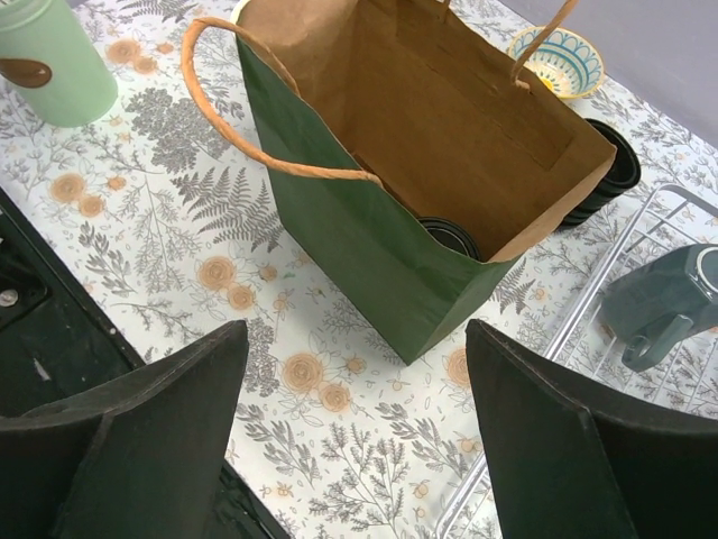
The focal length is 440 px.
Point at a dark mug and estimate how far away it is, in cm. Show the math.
Location: (662, 303)
Endpoints: (649, 263), (687, 337)
Span in pixels = sqrt((687 - 649)**2 + (337 - 263)**2) = 83 px
Physical span ~ 7.3 cm
Distance from the camera = focal length * physical span / span in pixels = 440 * 7.3 / 83 = 38.7 cm
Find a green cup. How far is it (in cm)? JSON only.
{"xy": [51, 62], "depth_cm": 47.3}
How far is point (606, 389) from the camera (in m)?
0.09
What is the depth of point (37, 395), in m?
0.43
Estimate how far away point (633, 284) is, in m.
0.43
